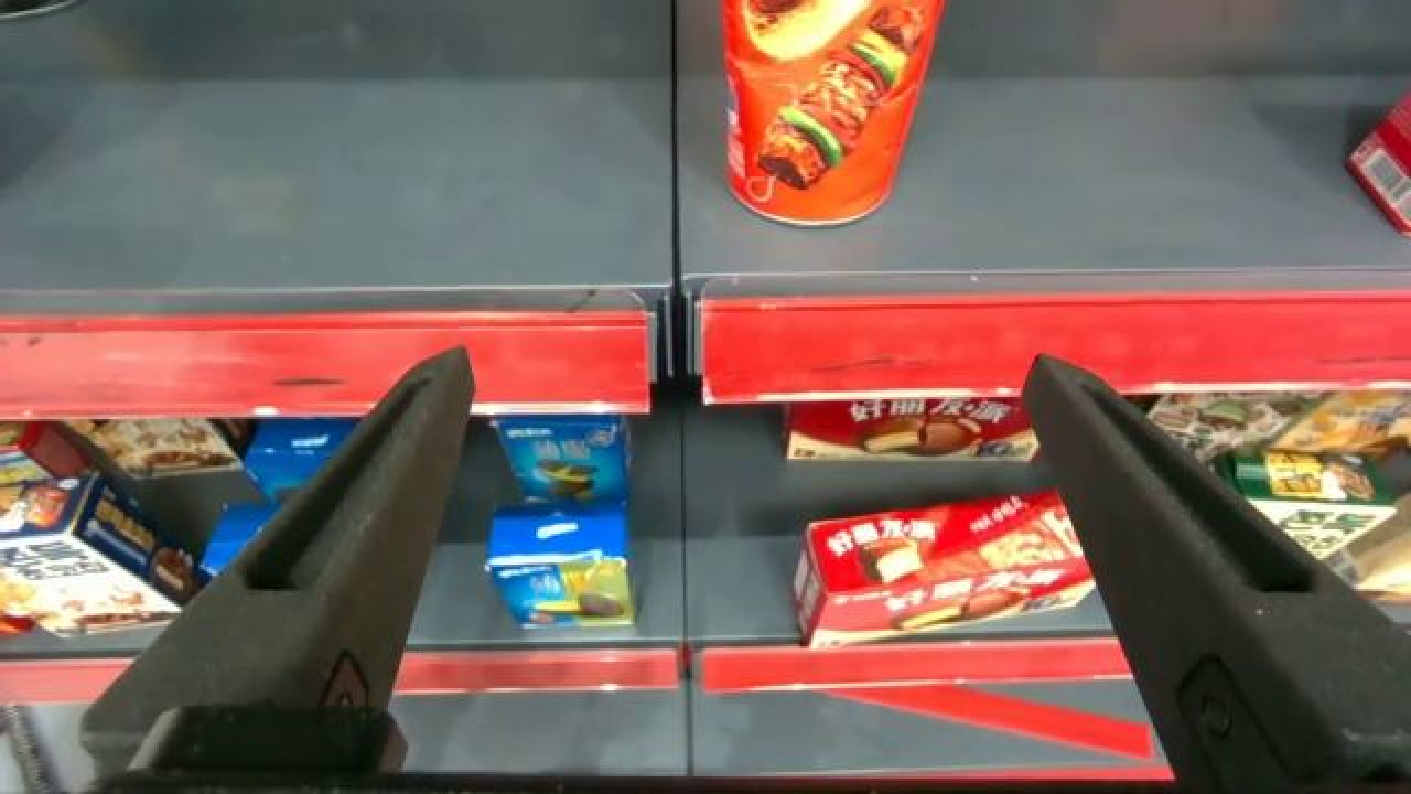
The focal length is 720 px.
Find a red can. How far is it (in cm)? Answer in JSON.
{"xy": [827, 111], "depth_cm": 27.2}
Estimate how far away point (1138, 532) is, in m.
0.09
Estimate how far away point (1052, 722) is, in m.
0.71
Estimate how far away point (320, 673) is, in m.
0.07
